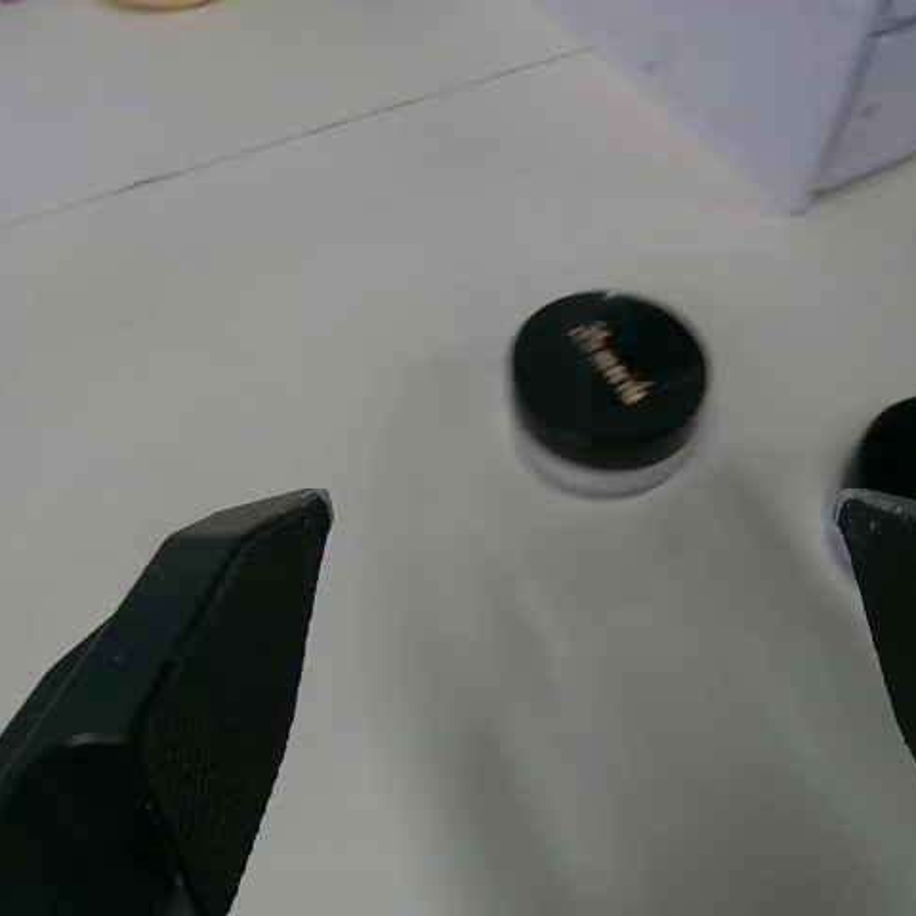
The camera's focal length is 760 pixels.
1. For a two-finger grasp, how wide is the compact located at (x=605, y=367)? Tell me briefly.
The physical width of the compact located at (x=605, y=367) comes out to 4.9 cm.
